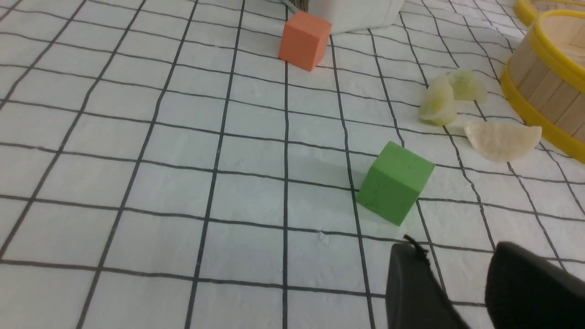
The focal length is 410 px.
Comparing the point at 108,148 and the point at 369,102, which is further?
the point at 369,102

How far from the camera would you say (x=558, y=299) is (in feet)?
0.292

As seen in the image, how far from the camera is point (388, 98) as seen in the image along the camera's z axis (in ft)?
1.276

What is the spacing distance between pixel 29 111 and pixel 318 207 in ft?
0.677

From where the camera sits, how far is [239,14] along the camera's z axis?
0.442 meters

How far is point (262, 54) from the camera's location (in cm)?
39.6

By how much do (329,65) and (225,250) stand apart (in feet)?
0.785

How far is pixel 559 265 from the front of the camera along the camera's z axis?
0.934 ft

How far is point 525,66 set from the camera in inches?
16.41

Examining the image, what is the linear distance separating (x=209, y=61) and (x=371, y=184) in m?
0.191

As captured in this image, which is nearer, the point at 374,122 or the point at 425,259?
the point at 425,259

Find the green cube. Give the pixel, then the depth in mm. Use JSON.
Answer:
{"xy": [395, 182], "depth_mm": 261}

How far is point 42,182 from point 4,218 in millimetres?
30

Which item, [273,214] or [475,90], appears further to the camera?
[475,90]

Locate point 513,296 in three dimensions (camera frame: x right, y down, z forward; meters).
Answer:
(0.053, 0.031, 0.101)

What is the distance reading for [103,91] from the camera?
31.1 cm

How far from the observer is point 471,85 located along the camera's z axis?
408 mm

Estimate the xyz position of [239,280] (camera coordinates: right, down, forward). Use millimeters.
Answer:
(-31, 61, 226)
